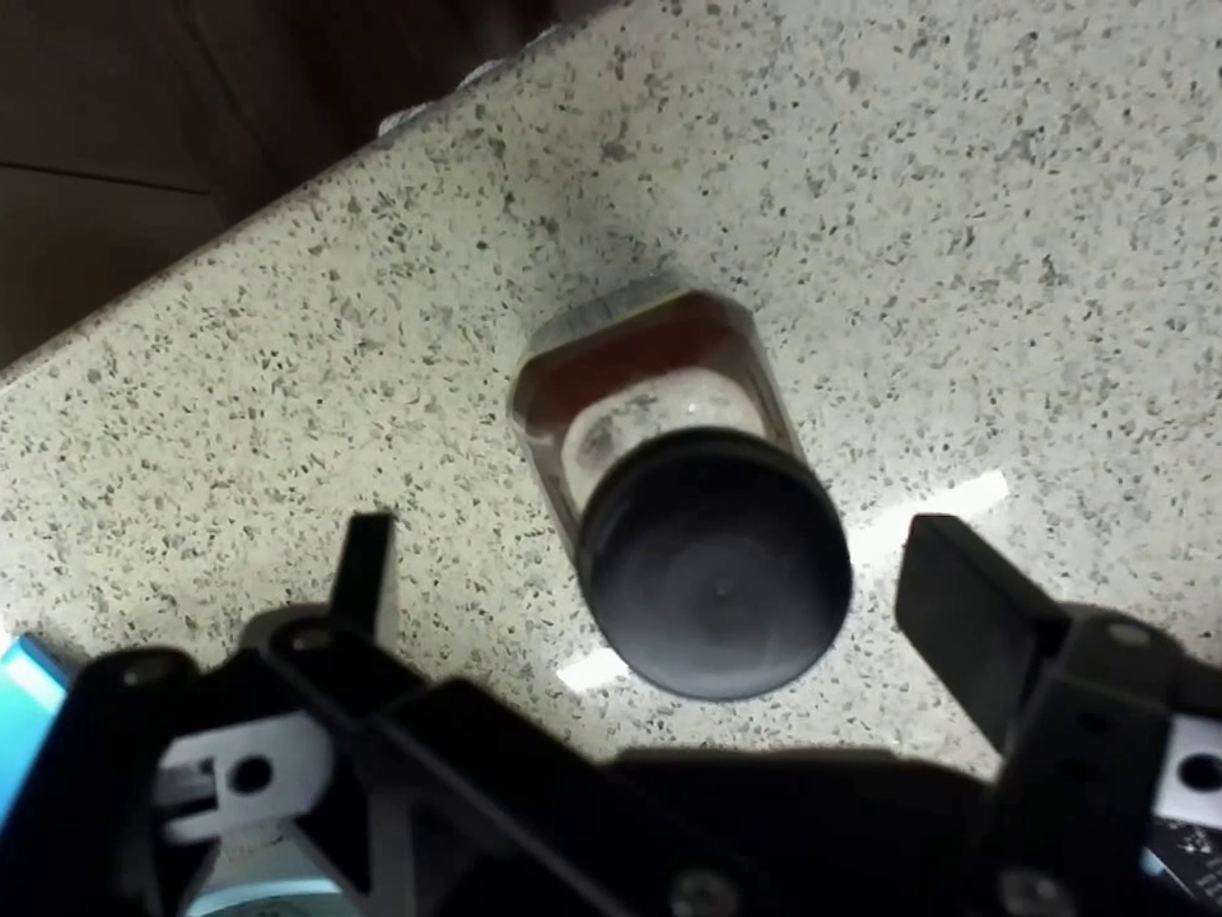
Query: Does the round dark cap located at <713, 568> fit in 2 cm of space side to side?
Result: No.
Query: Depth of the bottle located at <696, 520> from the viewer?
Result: 13.7 cm.
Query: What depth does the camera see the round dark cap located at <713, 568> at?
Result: 13.7 cm.
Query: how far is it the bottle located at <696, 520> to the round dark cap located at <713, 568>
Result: 0.8 cm.
